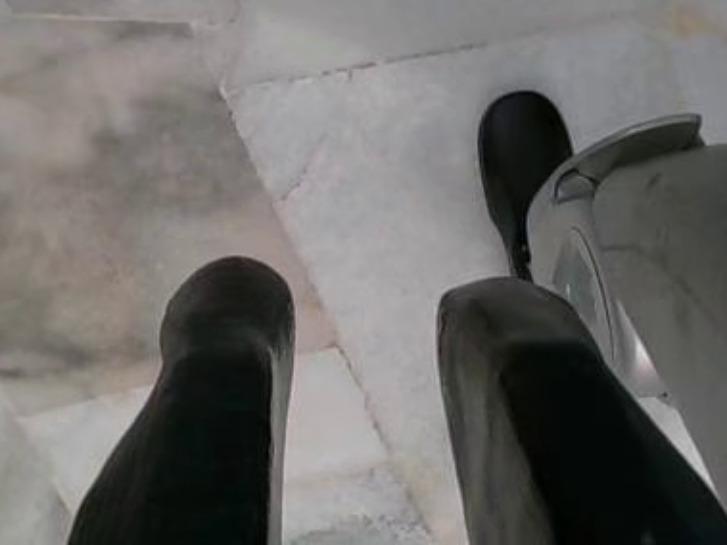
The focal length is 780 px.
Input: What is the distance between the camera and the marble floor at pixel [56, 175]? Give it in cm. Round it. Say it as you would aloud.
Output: sixty-five centimetres
